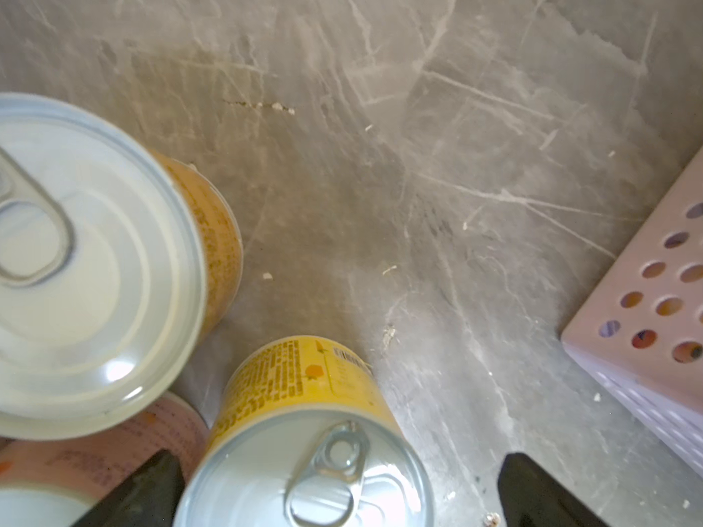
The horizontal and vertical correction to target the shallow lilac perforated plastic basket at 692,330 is 12.2 centimeters to the right and 2.2 centimeters up.
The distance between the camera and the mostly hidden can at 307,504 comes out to 9.5 centimeters.
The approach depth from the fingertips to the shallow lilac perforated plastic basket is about 3.2 centimeters.
